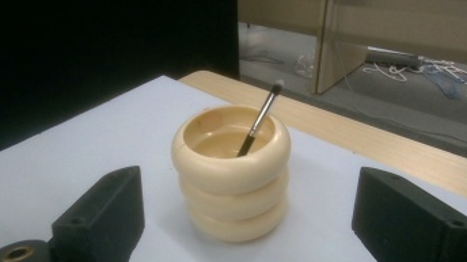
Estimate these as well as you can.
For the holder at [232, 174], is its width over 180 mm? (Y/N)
N
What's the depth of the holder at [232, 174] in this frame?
Its depth is about 21.9 cm.
